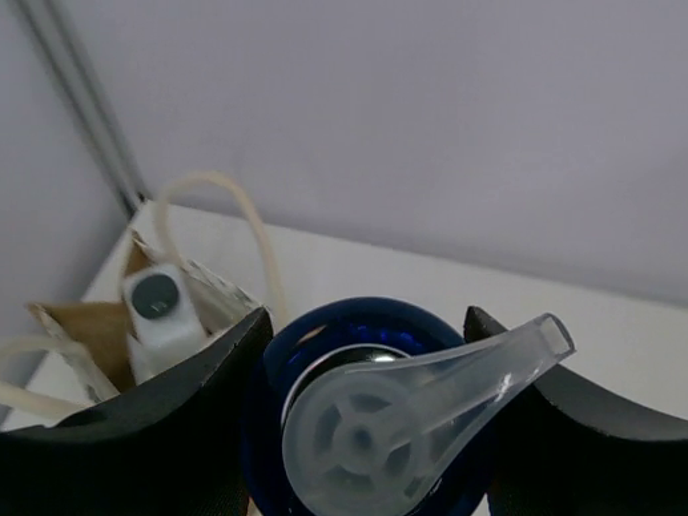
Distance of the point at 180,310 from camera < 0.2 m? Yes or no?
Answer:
No.
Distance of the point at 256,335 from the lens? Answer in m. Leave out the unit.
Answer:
0.122
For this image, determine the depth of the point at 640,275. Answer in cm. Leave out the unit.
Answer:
60.4
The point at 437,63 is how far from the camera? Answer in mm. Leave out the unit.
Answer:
450
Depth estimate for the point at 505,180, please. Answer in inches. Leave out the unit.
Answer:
21.2
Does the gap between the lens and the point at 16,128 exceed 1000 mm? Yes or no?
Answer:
No.
